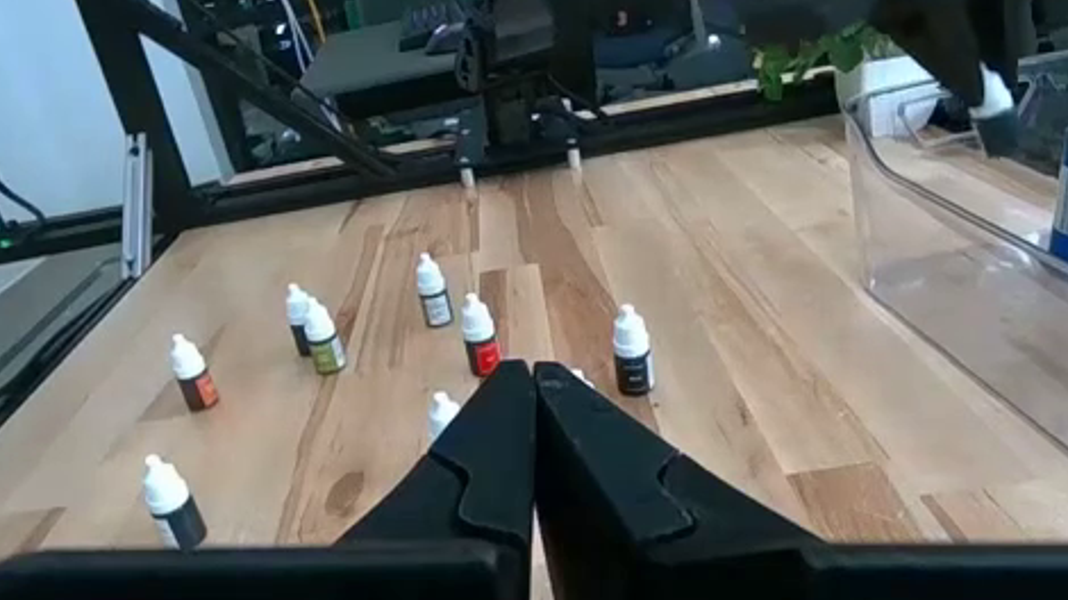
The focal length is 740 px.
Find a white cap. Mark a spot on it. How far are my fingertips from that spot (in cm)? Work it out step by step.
Where the fingertips would meet: pixel (540, 392), depth: about 10.9 cm
White cap: pixel (164, 487), depth: about 32.9 cm
Forward = object depth - fingertip depth = 32.9 - 10.9 = 22.0 cm
Right of the fingertips: about -14.6 cm
Down from the fingertips: about 8.0 cm
Distance = sqrt(forward^2 + right^2 + down^2) = sqrt(22.0^2 + (-14.6)^2 + 8.0^2) = 27.6 cm
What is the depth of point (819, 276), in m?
0.456
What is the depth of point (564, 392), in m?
0.092
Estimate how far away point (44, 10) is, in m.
2.885
